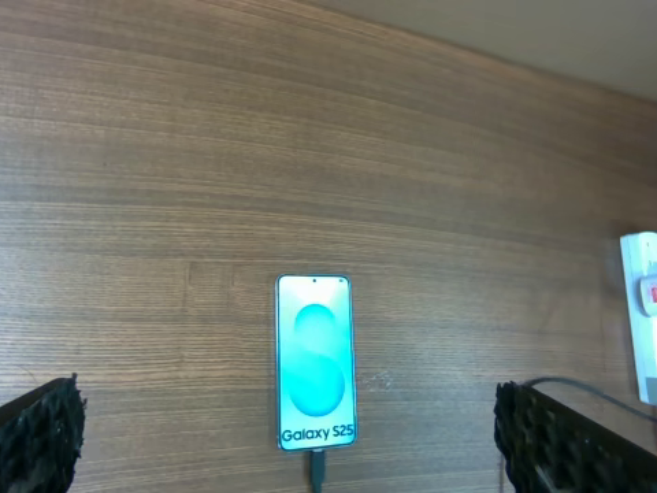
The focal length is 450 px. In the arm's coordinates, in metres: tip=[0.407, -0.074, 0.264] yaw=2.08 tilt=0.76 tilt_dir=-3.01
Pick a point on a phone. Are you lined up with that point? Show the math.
Phone: pixel (314, 296)
Where the gripper would land, going straight down: (180, 367)
Error right in the picture ≈ 0.110 m
Error up in the picture ≈ 0.062 m
Picture right, in the arm's axes = (cos(yaw), sin(yaw)) = (cos(2.08), sin(2.08)) = (-0.487, 0.873)
Picture up, in the arm's axes = (-sin(yaw), cos(yaw)) = (-0.873, -0.487)
Move = error right · picture right + error up · picture up = 0.110 · (-0.487, 0.873) + 0.062 · (-0.873, -0.487) = (-0.108, 0.066) m
Goal = tip + move = (0.407, -0.074) + (-0.108, 0.066) = (0.299, -0.008) m
Length of the move = √((-0.108)² + 0.066²) = 0.127 m
Lined up (within 0.02 m)? 0.127 ≥ 0.02, so no
